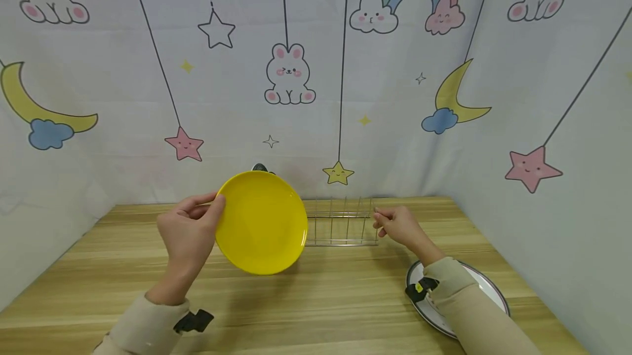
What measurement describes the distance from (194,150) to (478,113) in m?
0.729

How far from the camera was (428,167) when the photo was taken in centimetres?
71.0

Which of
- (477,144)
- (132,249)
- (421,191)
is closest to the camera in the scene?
(132,249)

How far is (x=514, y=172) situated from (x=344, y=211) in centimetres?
38.9

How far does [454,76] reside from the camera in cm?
56.8

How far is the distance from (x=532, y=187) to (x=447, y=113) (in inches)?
10.39

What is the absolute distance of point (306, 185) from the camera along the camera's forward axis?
73.2 centimetres

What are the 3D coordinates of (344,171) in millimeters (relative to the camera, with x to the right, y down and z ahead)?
(69, -19, 691)

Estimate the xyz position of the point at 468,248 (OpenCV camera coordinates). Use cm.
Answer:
(35.1, 18.9, 57.2)

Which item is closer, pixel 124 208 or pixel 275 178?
pixel 275 178

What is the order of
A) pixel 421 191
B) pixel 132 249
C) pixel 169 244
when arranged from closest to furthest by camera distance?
1. pixel 169 244
2. pixel 132 249
3. pixel 421 191

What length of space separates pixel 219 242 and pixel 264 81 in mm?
392

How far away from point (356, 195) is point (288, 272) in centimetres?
33.4

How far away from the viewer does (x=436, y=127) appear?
24.89 inches

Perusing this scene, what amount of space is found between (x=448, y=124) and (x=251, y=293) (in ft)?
2.115

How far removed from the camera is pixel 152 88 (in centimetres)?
55.1

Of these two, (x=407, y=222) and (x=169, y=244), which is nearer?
(x=169, y=244)

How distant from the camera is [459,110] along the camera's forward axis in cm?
62.0

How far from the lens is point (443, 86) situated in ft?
1.898

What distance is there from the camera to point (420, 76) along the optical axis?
55.7 centimetres

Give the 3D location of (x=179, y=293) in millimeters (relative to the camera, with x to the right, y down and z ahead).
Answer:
(-181, 167, 312)

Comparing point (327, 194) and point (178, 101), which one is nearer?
point (178, 101)

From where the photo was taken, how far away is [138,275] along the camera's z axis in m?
0.499
